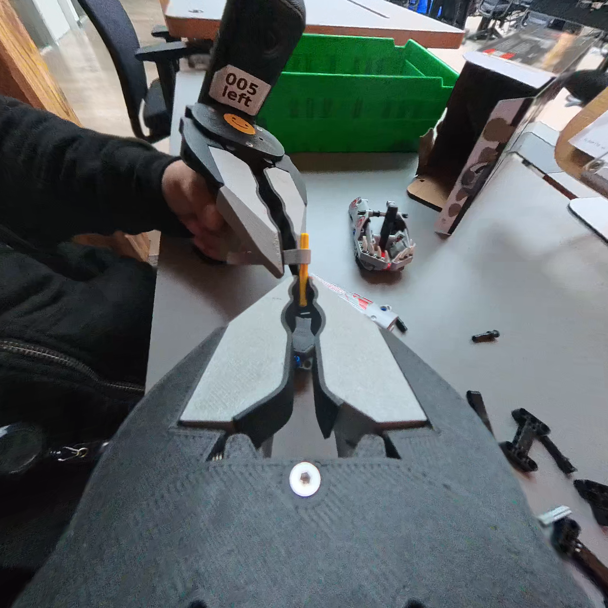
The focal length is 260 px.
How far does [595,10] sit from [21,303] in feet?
8.14

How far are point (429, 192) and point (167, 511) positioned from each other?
0.43 metres

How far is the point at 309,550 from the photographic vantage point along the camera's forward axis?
0.135 feet

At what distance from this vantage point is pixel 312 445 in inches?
7.20

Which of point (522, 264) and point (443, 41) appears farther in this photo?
point (443, 41)

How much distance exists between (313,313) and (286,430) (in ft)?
0.39

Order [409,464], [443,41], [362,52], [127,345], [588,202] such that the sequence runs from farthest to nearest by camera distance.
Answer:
[443,41] → [362,52] → [588,202] → [127,345] → [409,464]

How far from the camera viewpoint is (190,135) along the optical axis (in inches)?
6.59

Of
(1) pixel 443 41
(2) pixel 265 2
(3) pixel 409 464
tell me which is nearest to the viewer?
(3) pixel 409 464

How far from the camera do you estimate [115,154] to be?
238 millimetres

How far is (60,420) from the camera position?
17.6 cm

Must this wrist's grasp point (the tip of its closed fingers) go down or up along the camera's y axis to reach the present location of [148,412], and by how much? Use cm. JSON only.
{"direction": "down", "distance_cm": 4.2}

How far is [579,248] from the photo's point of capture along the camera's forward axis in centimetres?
32.5

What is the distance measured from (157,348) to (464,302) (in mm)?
297

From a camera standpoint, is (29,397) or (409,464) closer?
(409,464)

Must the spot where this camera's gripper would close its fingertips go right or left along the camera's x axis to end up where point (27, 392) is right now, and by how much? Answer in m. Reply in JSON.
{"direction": "left", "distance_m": 0.176}

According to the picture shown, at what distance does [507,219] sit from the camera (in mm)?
350

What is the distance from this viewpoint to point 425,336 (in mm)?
239

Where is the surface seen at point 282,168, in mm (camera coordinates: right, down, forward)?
(-17, -109, 205)

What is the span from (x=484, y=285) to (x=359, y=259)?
13.8cm

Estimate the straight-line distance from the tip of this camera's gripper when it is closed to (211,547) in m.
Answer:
0.12

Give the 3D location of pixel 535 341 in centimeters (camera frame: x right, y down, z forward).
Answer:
(22.1, 3.6, 24.3)

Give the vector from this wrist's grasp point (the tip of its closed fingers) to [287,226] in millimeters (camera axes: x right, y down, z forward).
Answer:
(-10, -36, 13)

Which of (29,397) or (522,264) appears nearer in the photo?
(29,397)

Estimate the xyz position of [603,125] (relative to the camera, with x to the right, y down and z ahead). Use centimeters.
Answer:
(34.4, -20.6, 29.3)

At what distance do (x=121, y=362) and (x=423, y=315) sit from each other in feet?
0.92

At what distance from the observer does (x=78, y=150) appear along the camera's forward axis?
0.778 feet
